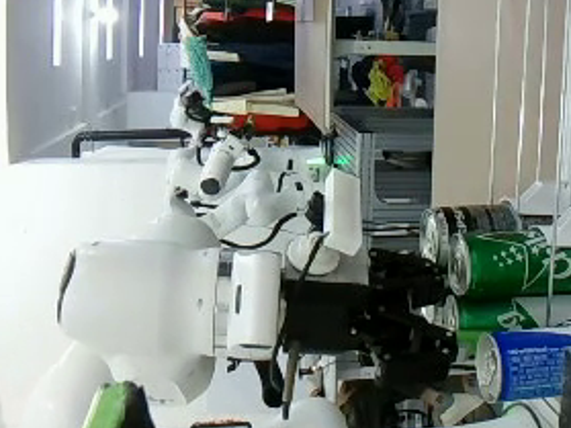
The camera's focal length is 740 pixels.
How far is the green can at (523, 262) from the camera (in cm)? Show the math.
Actual span ≈ 5.0 cm
Opposite edges: (522, 232), (526, 294)
Apparent span = sqrt((526 - 522)^2 + (294 - 232)^2) = 62 px
Distance = focal length * actual span / apparent span = 740 * 5.0 / 62 = 59.7 cm
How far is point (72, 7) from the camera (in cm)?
482.2
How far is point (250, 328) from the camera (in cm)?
50.9
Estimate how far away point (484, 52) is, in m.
0.946
